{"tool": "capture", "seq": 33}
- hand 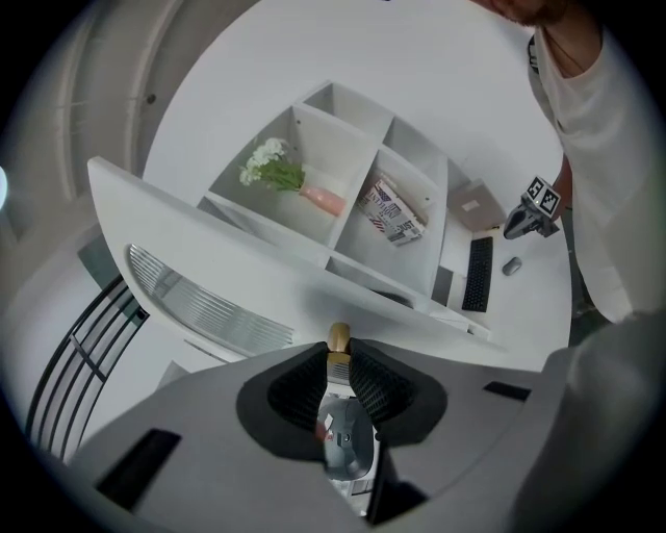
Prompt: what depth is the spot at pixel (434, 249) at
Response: Looks like 45.9 cm.

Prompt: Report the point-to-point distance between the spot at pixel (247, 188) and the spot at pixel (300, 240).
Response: I'd say 26.8 cm.

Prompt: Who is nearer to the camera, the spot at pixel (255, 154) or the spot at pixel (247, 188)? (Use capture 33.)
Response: Pretty sure it's the spot at pixel (255, 154).

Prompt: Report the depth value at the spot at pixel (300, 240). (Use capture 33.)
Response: It's 32.0 cm away.

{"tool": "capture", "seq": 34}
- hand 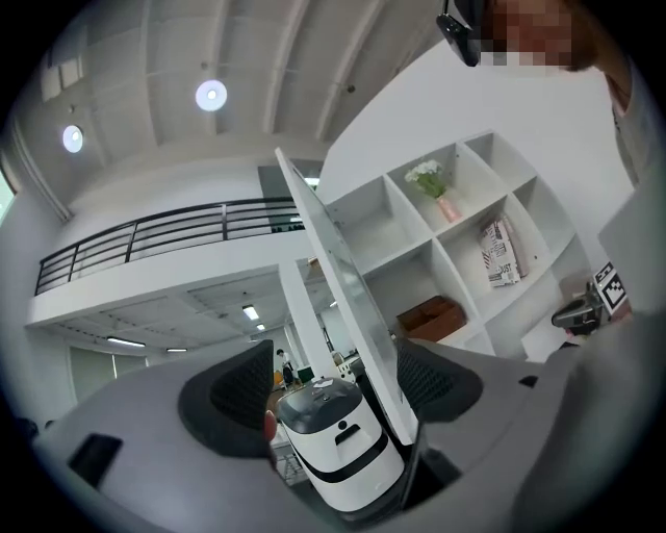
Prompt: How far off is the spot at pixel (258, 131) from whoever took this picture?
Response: The camera is 320.9 cm from the spot at pixel (258, 131).

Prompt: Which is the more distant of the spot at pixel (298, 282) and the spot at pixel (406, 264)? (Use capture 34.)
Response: The spot at pixel (298, 282) is more distant.

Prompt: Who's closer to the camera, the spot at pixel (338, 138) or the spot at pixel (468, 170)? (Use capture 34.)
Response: The spot at pixel (468, 170) sits closer.

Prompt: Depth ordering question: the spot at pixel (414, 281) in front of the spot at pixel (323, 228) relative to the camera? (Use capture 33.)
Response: yep

